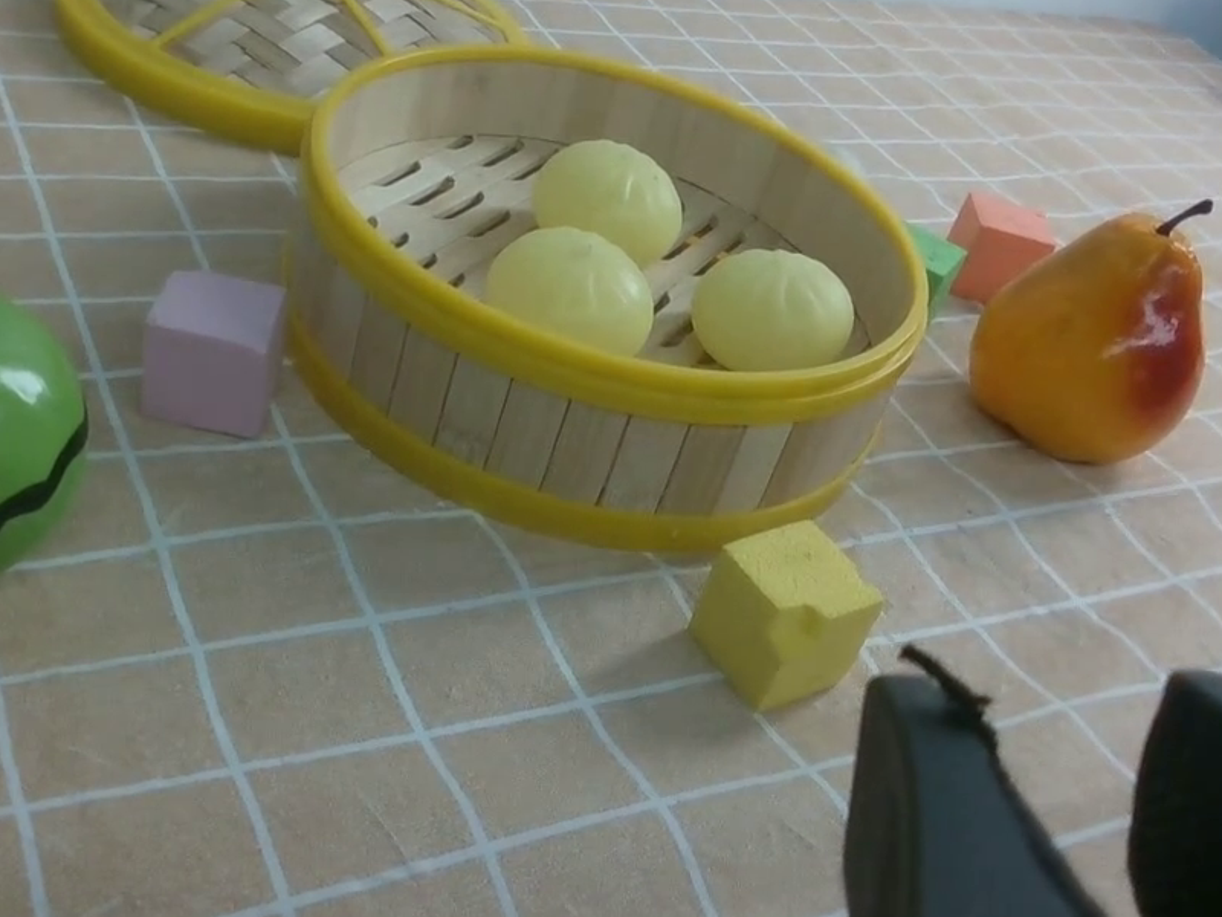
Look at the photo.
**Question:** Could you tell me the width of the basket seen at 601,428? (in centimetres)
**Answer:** 19.7 cm

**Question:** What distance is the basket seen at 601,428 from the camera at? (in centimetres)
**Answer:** 40.3 cm

